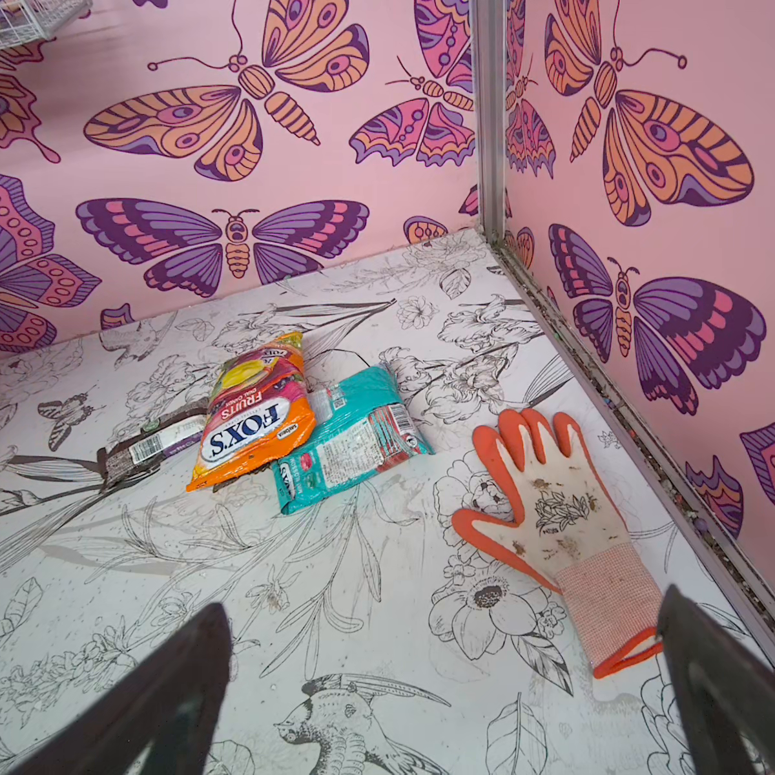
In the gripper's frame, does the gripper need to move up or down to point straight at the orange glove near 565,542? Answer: down
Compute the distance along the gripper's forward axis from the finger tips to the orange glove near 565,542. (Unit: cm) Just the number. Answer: 19.8
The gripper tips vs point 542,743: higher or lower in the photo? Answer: higher
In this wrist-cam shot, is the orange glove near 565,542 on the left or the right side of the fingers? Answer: right
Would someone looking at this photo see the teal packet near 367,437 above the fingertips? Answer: yes
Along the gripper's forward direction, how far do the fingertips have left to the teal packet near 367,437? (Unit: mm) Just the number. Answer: 297
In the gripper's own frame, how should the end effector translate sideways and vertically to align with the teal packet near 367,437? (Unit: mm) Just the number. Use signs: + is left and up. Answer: 71, -155
